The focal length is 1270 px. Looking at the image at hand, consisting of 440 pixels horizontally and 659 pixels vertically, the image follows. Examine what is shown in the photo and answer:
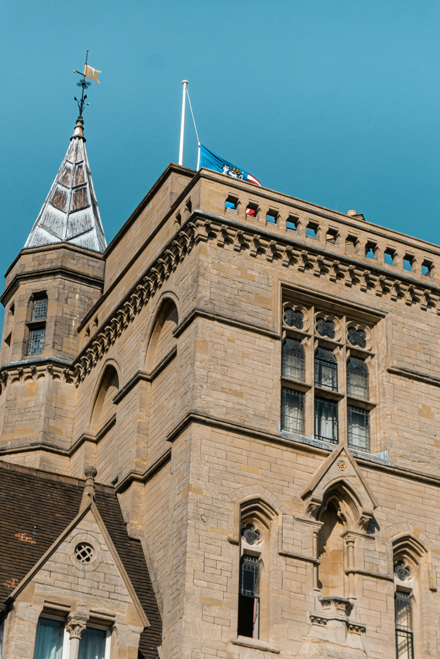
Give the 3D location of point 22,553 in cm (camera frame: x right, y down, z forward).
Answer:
(-385, 439, 2472)

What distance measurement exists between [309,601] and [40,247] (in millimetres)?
15892

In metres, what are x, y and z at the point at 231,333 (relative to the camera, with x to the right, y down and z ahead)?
(0.24, 0.08, 26.70)

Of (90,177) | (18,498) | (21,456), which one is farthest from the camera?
(90,177)

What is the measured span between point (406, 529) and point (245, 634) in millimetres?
4506

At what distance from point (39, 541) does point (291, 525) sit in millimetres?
5056

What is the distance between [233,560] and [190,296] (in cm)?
590

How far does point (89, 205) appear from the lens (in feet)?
126

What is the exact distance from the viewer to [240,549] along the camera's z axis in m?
24.6

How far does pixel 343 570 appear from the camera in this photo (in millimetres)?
25555

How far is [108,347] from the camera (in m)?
31.9

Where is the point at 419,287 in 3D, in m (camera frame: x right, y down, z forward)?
(4.69, -1.00, 29.74)

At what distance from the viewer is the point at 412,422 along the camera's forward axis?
27991 mm

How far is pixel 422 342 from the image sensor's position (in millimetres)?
29256

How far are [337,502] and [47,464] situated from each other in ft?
31.8

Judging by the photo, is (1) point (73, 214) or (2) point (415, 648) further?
(1) point (73, 214)

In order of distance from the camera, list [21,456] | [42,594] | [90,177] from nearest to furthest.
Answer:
[42,594], [21,456], [90,177]

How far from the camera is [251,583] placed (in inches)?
971

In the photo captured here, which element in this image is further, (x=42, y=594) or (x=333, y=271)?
(x=333, y=271)

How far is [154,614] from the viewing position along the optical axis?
24425 mm

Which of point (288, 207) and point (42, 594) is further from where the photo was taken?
point (288, 207)

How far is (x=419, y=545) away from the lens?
2653 centimetres

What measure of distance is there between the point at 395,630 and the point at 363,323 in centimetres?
716
